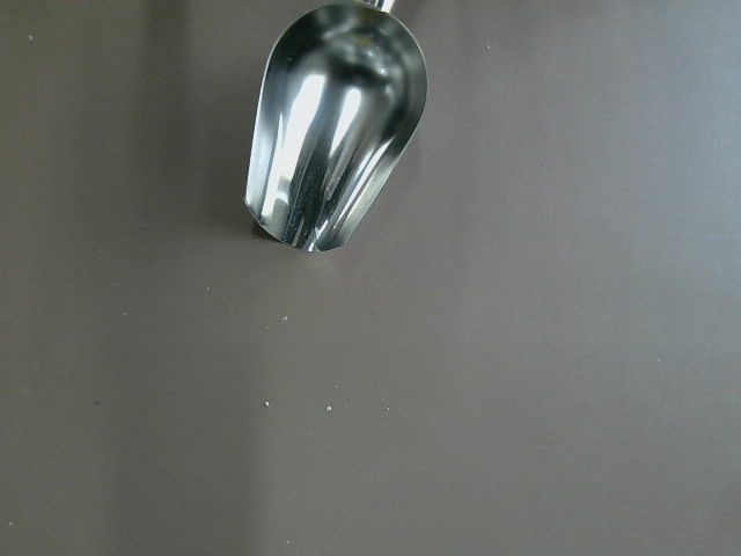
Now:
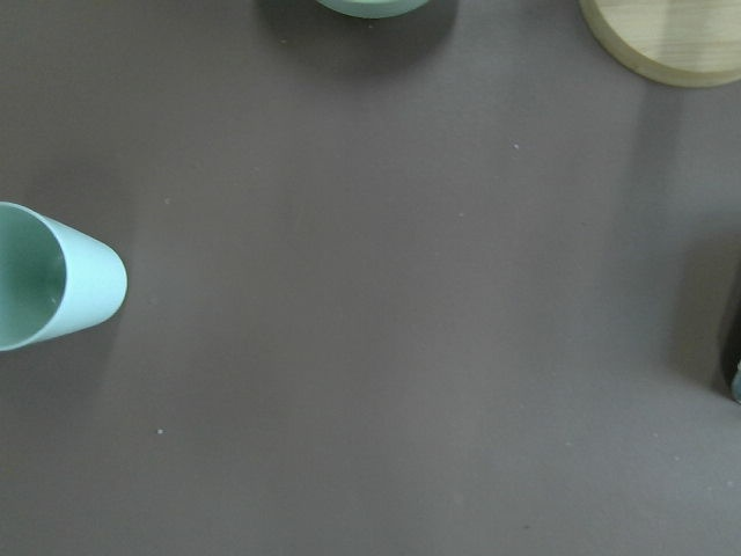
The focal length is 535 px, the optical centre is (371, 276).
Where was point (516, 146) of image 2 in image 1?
[28, 40]
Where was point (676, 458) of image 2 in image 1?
[230, 306]
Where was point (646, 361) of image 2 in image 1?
[187, 221]
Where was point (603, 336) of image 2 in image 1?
[142, 206]
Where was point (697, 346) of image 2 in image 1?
[233, 198]
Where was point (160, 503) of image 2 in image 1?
out of view
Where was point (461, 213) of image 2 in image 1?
out of view
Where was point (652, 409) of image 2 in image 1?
[199, 265]
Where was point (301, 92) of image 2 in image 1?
out of view
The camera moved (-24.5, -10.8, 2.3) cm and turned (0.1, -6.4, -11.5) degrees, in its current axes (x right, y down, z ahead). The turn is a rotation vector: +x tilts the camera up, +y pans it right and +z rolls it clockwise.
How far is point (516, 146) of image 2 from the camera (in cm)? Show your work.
In image 1: (28, 40)
Lens distortion: small
Without the rotation = (28, 40) rotated by (-0.1, 6.4, 11.5) degrees = (156, 0)
Shift in x = 156 - 516 = -360 px
Pixels from centre = 156 - 371 = -215 px
Depth = (focal length × move right - pixels from centre × move ahead) / shift = (535 × (-24.5) - (-215) × 2.3) / (-360) = (-13107.5 - (-494.5)) / (-360) = -12613 / (-360) = 35.0 cm
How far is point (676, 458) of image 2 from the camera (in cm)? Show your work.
In image 1: (230, 306)
Lens distortion: small
Without the rotation = (230, 306) rotated by (-0.1, 6.4, 11.5) degrees = (289, 284)
Shift in x = 289 - 676 = -387 px
Pixels from centre = 289 - 371 = -82 px
Depth = (focal length × move right - pixels from centre × move ahead) / shift = (535 × (-24.5) - (-82) × 2.3) / (-387) = (-13107.5 - (-188.6)) / (-387) = -12918.9 / (-387) = 33.4 cm
